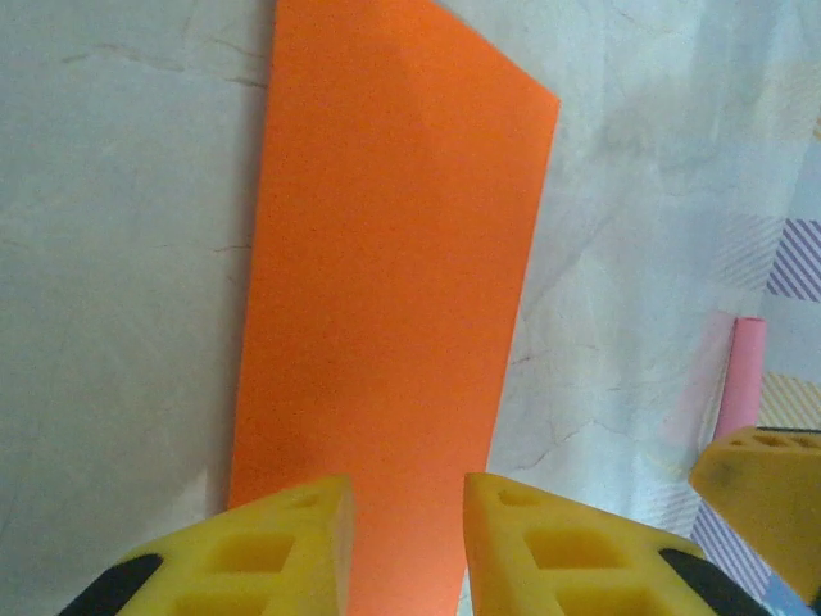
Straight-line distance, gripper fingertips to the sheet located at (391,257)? About 2.1 inches from the sheet located at (391,257).
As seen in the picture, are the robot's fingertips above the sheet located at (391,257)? No.
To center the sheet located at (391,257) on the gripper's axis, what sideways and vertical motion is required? Shift 0.1 inches left and 1.3 inches up.
